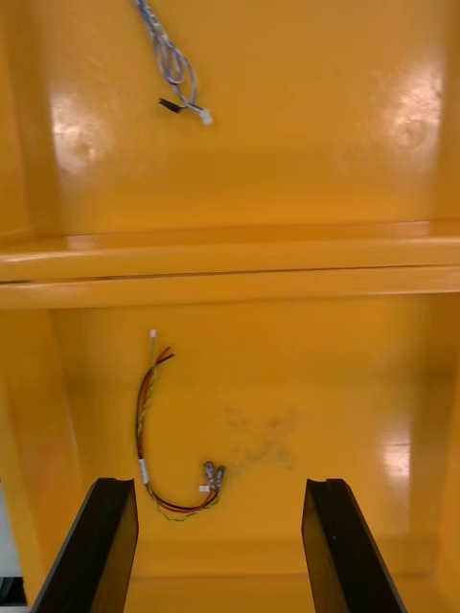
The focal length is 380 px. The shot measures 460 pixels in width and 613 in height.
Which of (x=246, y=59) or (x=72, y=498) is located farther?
(x=72, y=498)

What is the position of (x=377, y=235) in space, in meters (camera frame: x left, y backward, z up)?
(-0.086, -0.208, 0.039)

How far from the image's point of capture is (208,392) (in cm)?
28.8

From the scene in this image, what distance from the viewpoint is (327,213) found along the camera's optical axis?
0.253 m

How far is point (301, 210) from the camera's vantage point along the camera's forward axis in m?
0.253

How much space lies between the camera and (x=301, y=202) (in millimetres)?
252

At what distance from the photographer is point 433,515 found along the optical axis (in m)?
0.314

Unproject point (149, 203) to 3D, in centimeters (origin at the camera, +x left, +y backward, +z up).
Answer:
(4.9, -25.4, 6.9)

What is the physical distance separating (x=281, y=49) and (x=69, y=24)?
0.130 metres

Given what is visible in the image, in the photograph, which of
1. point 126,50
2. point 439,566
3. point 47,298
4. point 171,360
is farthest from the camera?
point 439,566

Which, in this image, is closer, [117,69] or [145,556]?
[117,69]

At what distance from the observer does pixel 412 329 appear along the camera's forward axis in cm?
27.3

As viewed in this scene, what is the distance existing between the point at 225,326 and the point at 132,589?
255 millimetres

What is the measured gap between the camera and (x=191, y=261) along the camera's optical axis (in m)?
0.199

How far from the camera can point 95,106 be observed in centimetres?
23.9

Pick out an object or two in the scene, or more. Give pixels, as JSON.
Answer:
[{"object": "red-and-yellow cable", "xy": [142, 422]}]

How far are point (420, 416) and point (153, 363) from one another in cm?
20.9

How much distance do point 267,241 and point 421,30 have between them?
0.543 ft
